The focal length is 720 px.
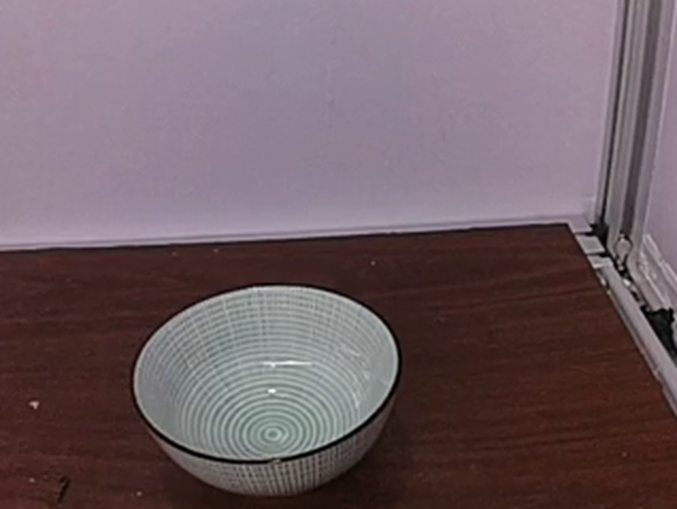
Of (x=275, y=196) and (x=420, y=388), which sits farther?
(x=275, y=196)

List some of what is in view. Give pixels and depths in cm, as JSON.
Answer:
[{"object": "teal-patterned ceramic bowl", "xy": [269, 386], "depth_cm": 32.7}]

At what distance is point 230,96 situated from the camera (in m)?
0.47

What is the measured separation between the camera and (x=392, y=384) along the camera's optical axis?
0.28m

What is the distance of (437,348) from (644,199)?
211 millimetres

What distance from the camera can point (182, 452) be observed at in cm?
25.8

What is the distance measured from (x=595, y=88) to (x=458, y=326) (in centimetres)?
20.2

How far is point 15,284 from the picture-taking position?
461 mm

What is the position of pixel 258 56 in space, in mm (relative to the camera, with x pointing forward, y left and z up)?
(459, 54, 128)

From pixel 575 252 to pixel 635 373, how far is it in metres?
0.13

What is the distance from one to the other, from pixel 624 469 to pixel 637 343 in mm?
104

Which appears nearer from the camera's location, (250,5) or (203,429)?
(203,429)

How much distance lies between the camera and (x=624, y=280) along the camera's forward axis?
47.9 centimetres

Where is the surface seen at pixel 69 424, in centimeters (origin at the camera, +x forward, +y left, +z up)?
(34.9, 14.0, -8.8)

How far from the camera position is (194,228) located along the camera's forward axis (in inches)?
20.61

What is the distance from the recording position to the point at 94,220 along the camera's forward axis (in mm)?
519

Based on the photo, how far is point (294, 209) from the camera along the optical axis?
0.52 metres

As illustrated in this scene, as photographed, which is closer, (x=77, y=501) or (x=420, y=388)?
(x=77, y=501)
